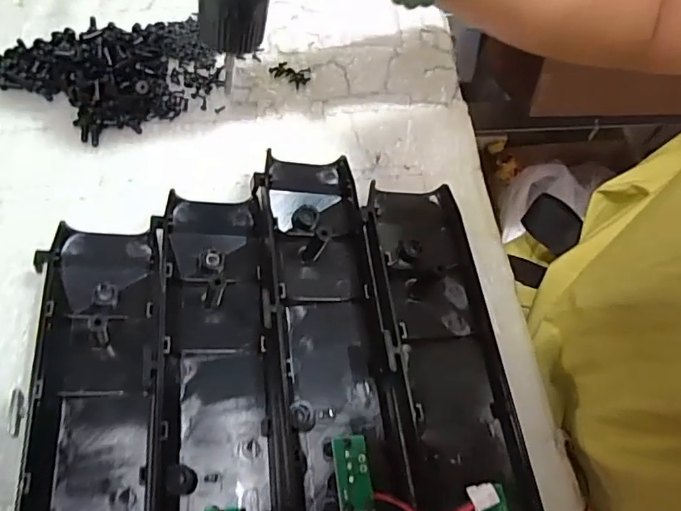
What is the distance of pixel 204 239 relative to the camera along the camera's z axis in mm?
274

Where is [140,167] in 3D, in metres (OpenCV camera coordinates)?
(-0.117, -0.052, 0.300)

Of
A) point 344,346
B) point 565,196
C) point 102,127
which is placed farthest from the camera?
point 565,196

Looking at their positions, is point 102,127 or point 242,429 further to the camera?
point 102,127

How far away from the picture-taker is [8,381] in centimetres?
24.1

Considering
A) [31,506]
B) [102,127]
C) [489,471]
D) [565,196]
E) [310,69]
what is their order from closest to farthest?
[31,506] < [489,471] < [102,127] < [310,69] < [565,196]

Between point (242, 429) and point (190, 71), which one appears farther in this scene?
point (190, 71)

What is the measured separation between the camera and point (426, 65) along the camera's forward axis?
1.154ft

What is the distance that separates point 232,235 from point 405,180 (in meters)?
0.106

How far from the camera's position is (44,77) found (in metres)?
0.311

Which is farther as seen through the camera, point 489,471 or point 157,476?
point 489,471

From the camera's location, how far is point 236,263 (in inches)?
10.75

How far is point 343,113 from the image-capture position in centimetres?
32.7

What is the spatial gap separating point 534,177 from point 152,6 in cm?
83.4

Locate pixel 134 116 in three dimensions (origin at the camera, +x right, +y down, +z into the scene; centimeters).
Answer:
(-12.4, -8.4, 31.0)

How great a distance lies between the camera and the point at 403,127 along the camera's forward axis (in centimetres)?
32.6

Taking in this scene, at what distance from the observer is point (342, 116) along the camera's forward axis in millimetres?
327

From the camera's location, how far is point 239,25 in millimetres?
243

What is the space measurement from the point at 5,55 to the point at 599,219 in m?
0.379

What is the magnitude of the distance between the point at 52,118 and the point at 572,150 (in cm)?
112.6

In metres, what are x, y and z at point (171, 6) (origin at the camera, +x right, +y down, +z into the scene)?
(-0.118, -0.173, 0.358)

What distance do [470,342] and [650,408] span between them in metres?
0.083

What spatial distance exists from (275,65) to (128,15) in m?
0.111
